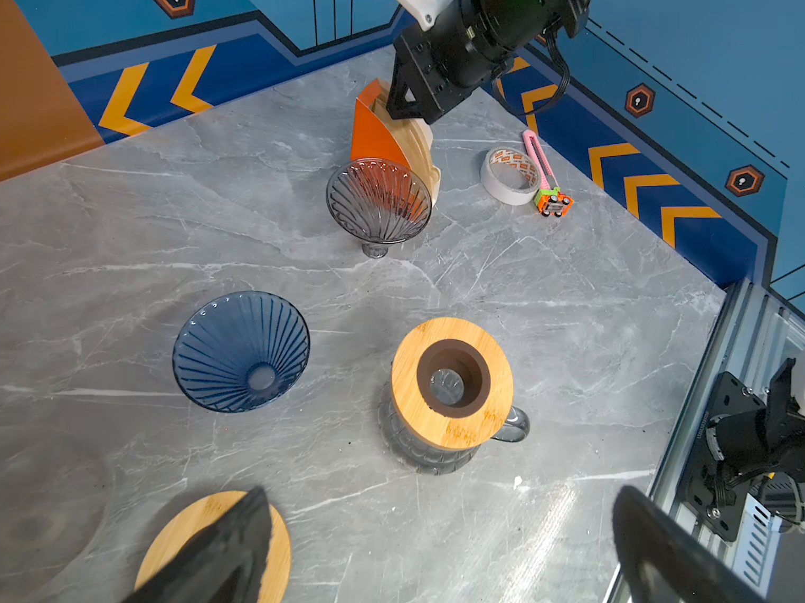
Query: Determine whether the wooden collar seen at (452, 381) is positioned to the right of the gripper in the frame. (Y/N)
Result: Y
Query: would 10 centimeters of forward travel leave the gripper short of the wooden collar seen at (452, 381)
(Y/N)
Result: Y
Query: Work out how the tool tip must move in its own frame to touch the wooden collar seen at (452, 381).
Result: right 1.1 centimeters, down 10.2 centimeters and forward 18.0 centimeters
